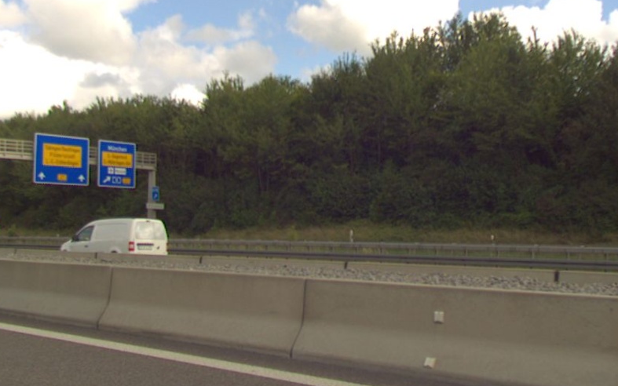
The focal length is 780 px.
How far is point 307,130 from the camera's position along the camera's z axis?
222 ft

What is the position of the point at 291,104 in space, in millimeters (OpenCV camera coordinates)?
(-1616, -8044, 73388)

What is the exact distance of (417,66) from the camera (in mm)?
67097

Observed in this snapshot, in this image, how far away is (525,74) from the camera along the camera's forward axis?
184 ft

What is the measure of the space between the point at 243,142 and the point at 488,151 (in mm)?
24276

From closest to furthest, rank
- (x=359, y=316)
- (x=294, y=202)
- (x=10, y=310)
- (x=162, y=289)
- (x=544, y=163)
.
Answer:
(x=359, y=316) → (x=162, y=289) → (x=10, y=310) → (x=544, y=163) → (x=294, y=202)

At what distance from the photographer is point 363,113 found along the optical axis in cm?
6443

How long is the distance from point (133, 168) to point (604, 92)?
4161cm

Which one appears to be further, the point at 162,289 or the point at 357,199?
the point at 357,199

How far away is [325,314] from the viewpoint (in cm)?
814

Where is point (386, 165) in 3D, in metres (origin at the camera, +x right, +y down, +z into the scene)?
(6.31, -2.13, 63.20)

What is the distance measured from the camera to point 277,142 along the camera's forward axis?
243 ft

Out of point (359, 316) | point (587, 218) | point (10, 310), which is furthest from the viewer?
point (587, 218)

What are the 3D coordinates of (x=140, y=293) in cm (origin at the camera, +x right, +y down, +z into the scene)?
(-218, 127, 1018)

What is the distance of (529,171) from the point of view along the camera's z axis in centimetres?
5438

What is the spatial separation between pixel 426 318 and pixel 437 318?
0.13 meters

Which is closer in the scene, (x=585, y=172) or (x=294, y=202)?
(x=585, y=172)

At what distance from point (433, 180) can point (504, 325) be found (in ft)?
178

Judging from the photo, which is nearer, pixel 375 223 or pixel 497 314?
pixel 497 314

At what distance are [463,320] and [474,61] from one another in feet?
169

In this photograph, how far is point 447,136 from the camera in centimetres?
5821

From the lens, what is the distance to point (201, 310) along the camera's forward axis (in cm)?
939

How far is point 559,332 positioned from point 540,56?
177 ft
